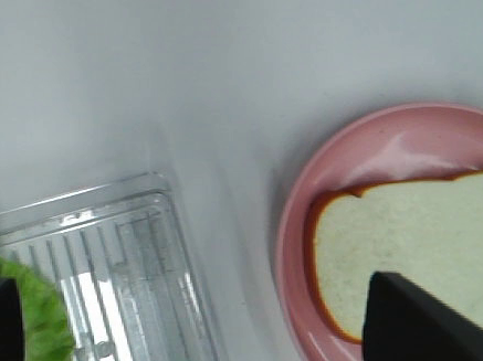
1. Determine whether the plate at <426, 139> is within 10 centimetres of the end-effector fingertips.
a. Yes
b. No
b
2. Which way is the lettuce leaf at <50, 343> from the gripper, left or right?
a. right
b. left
b
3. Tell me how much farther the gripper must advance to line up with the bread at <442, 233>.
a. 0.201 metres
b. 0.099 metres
a
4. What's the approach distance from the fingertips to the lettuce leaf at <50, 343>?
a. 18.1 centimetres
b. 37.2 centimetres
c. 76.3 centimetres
a
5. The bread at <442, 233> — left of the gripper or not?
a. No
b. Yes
a
